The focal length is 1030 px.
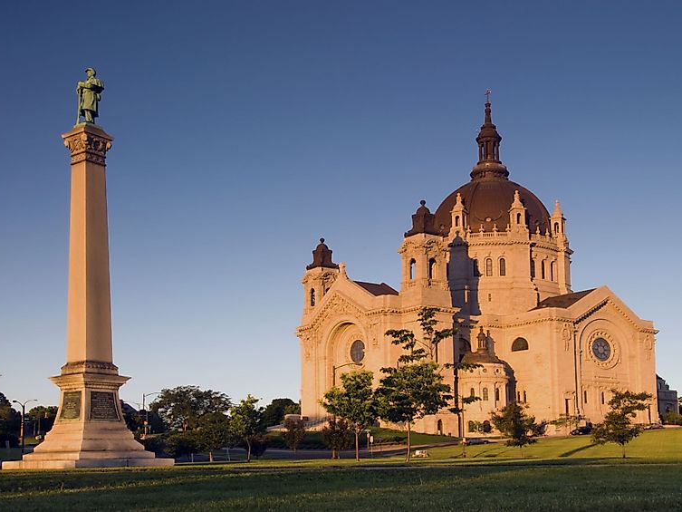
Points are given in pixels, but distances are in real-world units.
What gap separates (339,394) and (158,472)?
142 feet

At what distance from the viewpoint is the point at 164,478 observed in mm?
32900

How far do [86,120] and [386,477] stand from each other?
23.8 m

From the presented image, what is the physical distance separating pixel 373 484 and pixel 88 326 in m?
18.6

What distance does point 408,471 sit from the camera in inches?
1461

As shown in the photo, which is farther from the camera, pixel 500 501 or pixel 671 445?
pixel 671 445

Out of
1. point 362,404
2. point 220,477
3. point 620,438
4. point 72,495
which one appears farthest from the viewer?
point 362,404

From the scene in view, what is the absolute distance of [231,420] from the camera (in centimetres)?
7447

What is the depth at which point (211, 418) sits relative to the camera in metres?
78.2

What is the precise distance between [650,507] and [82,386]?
2759 cm

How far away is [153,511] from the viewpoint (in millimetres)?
21971

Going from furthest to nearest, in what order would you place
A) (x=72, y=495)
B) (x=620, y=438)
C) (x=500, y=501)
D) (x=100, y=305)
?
(x=620, y=438), (x=100, y=305), (x=72, y=495), (x=500, y=501)

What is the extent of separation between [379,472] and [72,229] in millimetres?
18249

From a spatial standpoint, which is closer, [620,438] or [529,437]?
[620,438]

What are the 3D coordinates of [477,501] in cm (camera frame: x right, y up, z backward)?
(309, -555, -2321)

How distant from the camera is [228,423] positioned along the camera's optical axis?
75.5 metres

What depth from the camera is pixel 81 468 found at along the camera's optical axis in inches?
1616

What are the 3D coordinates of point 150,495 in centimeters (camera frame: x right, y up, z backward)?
(-492, -618, -2658)

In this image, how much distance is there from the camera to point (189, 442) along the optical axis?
75675 millimetres

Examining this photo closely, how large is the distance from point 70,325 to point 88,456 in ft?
19.5

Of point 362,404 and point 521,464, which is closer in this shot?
point 521,464

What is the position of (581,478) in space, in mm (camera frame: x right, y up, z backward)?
(7594, -7023, -32342)

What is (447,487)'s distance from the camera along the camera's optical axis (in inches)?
1112
